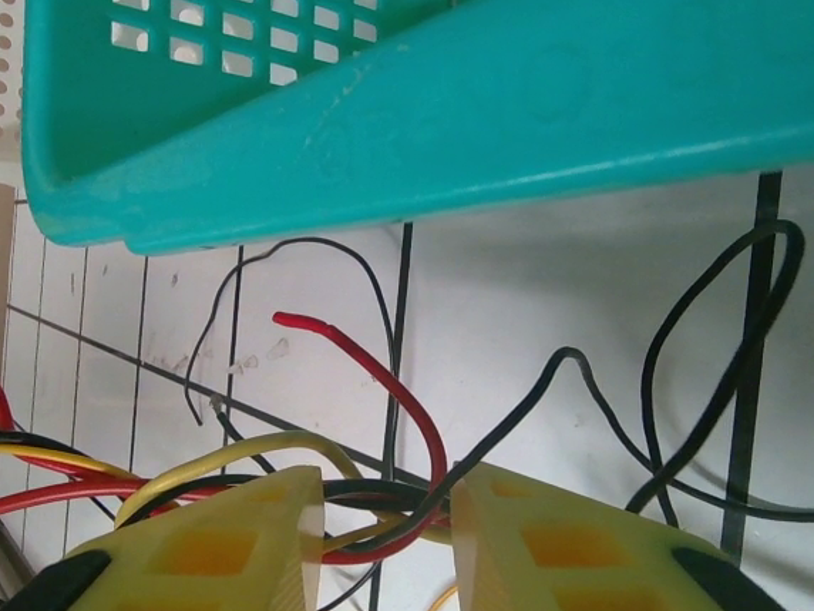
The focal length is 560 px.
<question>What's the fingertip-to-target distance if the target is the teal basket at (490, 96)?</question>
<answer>7.0 centimetres</answer>
